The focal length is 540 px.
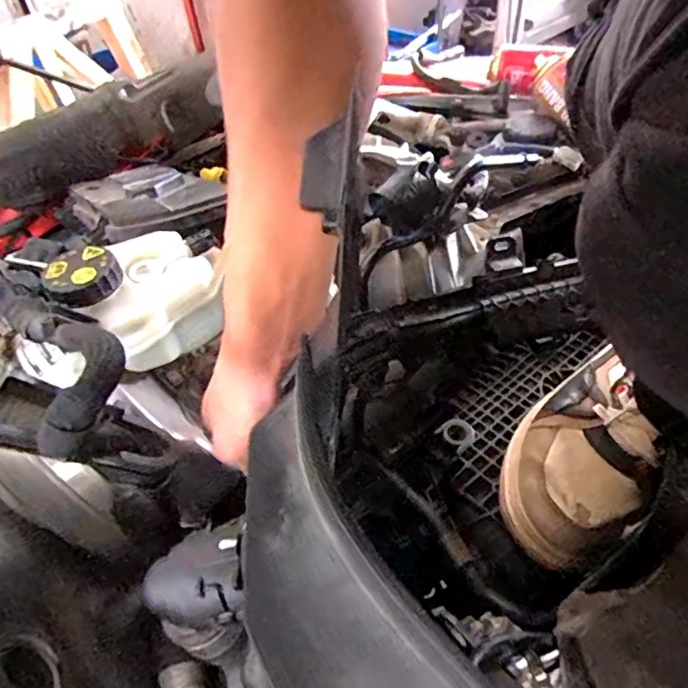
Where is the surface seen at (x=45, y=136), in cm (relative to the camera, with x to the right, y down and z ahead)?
(-30.2, -21.0, 54.5)

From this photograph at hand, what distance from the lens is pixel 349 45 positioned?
29.5 centimetres

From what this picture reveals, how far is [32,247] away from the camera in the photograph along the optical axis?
1.467 ft

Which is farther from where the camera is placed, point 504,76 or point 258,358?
point 504,76

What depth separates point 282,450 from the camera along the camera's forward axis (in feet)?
0.45

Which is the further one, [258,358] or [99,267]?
[99,267]

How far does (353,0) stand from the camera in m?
0.29

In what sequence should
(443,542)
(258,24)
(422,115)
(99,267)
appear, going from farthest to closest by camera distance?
(422,115) → (443,542) → (99,267) → (258,24)

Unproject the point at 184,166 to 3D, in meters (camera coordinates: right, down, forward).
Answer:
(-0.202, -0.224, 0.681)

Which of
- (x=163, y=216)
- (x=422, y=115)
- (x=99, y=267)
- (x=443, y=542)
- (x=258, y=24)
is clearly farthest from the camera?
(x=422, y=115)

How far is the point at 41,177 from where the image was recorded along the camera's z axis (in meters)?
0.56

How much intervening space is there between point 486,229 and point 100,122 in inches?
16.78

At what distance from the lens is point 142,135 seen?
0.60m

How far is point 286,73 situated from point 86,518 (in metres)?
0.33

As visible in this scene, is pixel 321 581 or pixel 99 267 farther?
pixel 99 267

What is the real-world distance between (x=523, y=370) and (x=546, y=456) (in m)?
0.13

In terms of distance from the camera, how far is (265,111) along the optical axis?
288 mm

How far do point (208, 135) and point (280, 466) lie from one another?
64.1cm

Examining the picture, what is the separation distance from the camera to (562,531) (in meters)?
0.36

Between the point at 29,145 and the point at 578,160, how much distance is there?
0.60 metres

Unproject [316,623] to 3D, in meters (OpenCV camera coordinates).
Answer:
(-0.006, 0.061, 0.117)

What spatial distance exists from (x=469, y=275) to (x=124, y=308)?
14.25 inches

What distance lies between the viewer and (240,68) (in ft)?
0.93
